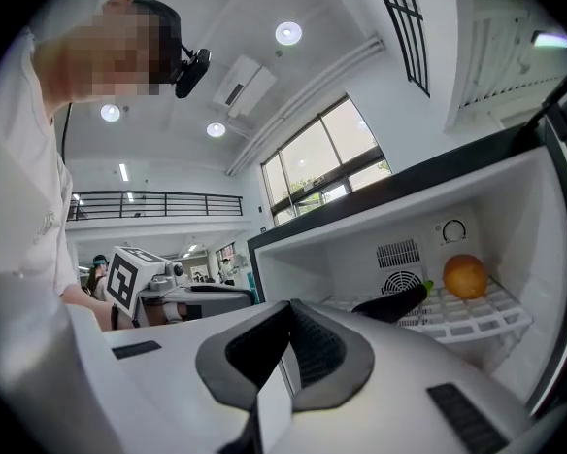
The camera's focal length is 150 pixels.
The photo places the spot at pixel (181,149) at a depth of 3.9 metres.
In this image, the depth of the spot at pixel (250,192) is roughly 4.9 metres.
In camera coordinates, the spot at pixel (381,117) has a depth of 2.1 metres.
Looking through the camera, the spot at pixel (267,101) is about 3.4 metres away.
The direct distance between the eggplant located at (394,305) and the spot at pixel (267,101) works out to 4.9 metres.
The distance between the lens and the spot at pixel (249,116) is 3.7 metres.
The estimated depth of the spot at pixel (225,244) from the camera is 5.8 metres.
